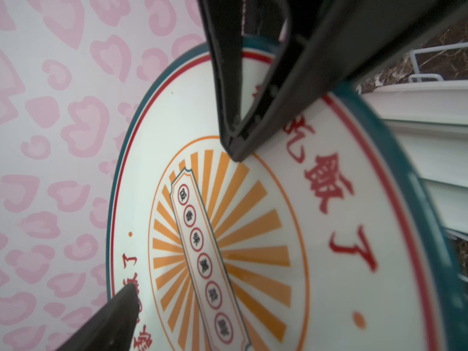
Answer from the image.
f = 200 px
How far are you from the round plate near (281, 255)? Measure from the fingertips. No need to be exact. Looks like 0.03m.
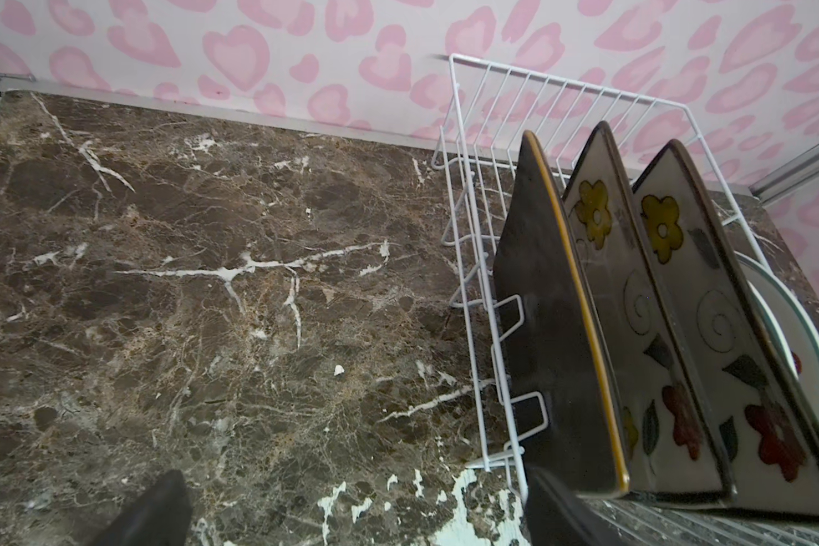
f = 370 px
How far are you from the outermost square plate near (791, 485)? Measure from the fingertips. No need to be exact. Looks like 0.22m.
